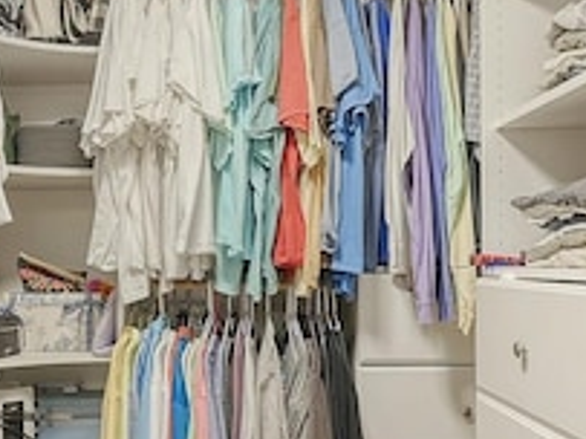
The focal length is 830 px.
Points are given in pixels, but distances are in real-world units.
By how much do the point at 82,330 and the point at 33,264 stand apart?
277 mm

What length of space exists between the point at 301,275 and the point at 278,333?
225mm

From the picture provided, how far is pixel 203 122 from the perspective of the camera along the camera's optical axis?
2.36 meters

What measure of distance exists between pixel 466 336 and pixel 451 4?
0.95 m

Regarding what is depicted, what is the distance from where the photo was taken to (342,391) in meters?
2.34

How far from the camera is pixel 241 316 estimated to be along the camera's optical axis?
253 cm

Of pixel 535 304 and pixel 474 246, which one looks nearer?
pixel 535 304

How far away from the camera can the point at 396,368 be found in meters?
2.44

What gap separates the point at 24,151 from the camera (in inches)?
97.7

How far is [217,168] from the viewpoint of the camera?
7.77 ft

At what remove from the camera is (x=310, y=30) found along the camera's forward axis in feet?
7.93

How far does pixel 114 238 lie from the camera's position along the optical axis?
2386mm

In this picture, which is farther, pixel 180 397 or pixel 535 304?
pixel 180 397

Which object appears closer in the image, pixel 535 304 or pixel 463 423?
pixel 535 304

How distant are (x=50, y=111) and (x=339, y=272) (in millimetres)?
1138

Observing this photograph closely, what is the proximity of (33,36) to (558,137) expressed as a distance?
150 centimetres

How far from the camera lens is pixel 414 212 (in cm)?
237

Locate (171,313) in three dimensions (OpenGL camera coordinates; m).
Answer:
(-0.39, -0.30, -2.60)

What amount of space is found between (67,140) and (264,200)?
2.13 feet

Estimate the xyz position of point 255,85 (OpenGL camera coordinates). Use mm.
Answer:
(-118, 374, -2362)

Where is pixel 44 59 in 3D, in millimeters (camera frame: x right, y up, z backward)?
(-759, 484, -2464)
